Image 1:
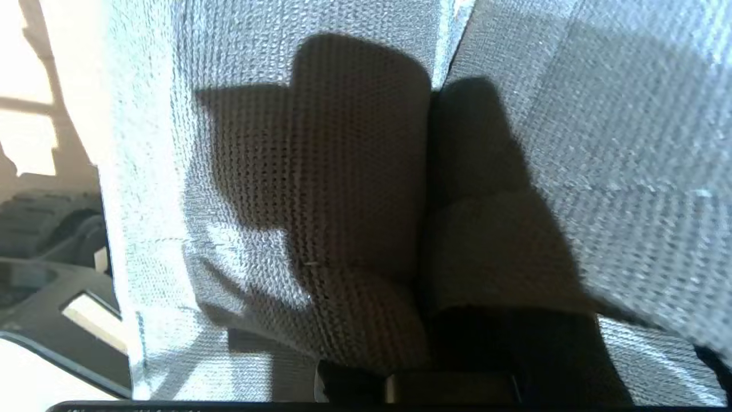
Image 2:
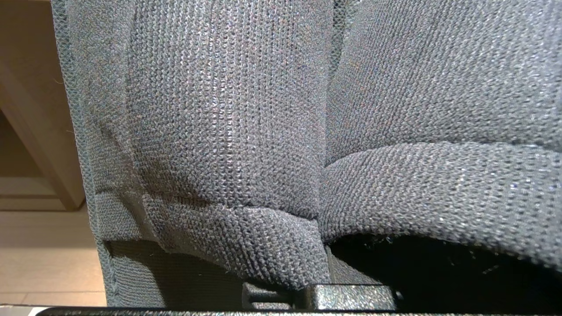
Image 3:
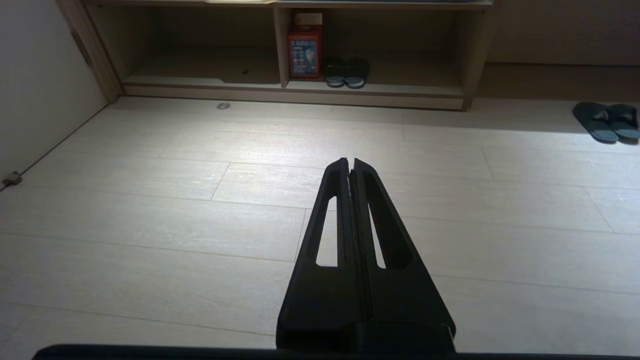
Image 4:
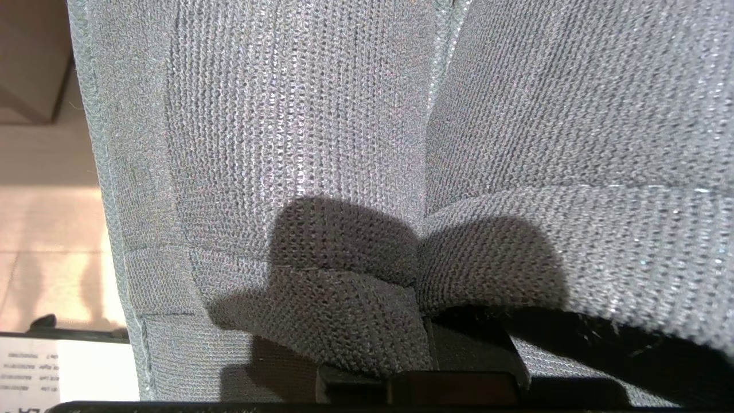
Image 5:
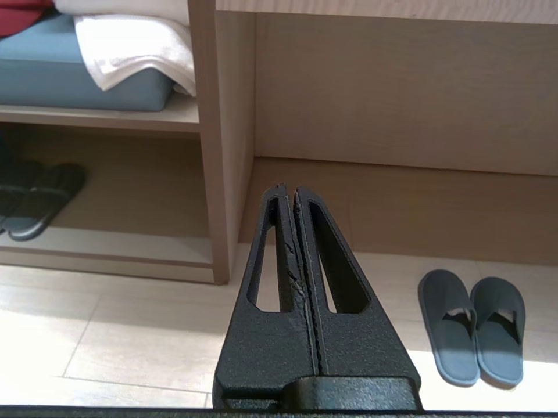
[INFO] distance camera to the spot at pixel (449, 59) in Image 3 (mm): 1622
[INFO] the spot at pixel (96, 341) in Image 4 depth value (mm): 371
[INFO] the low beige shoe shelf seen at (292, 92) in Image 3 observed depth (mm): 1459
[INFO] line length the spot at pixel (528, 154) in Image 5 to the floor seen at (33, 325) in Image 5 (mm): 1423
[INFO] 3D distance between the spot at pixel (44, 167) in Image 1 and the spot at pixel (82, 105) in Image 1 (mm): 95
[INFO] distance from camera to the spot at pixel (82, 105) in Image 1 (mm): 405
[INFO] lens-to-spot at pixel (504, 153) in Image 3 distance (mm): 1203
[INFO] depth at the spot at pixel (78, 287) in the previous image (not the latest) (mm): 617
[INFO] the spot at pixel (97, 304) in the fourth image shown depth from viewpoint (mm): 610
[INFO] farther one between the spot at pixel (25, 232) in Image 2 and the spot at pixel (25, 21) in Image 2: spot at pixel (25, 232) in Image 2
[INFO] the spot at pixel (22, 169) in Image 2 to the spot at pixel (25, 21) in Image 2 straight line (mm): 475
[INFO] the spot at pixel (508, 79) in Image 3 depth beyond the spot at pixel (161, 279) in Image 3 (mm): 783
